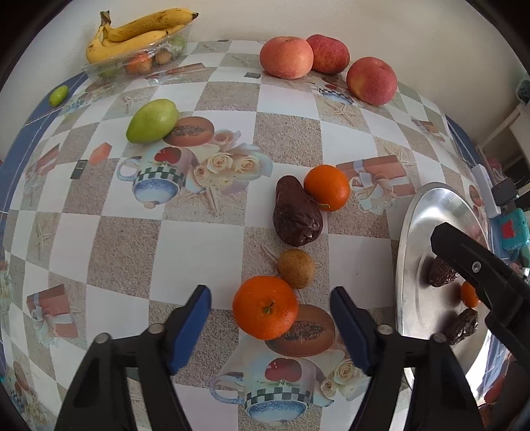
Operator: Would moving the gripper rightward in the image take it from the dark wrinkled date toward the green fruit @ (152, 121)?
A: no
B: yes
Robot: A
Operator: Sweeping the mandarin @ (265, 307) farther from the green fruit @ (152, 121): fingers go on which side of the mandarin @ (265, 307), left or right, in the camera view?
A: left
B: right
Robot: A
